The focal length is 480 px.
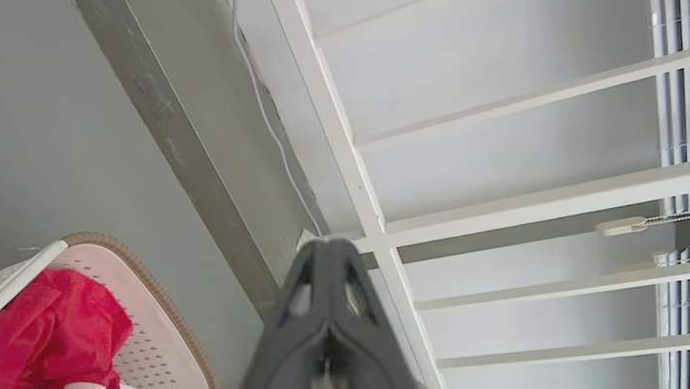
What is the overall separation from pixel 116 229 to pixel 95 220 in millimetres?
34

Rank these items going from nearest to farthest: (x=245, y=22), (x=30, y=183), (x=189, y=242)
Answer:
(x=30, y=183) → (x=189, y=242) → (x=245, y=22)

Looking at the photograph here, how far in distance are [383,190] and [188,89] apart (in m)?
0.459

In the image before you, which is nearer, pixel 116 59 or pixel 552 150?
pixel 116 59

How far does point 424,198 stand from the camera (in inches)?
40.41

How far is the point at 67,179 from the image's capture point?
57.1 cm

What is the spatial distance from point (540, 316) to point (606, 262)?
18.3cm

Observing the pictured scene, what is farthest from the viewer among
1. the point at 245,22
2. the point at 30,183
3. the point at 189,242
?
the point at 245,22

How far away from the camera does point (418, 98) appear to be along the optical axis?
3.383 ft

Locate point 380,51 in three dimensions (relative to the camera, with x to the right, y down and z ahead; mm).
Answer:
(70, -291, 1005)

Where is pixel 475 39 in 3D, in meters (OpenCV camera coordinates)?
(0.254, -0.302, 0.978)

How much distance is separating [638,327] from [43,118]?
1.192 m

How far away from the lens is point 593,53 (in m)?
0.960

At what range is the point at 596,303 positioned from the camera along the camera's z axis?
3.489ft

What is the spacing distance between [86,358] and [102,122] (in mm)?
349

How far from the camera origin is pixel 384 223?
95.8 centimetres

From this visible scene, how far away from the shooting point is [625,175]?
2.867 ft

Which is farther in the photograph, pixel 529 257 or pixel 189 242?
pixel 529 257

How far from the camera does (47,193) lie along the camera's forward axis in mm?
542

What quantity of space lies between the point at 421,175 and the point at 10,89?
0.737 metres

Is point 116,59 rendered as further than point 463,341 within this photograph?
No

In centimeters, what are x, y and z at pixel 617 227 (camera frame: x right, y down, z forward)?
(53.8, 6.6, 97.6)

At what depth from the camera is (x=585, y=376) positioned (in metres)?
1.138
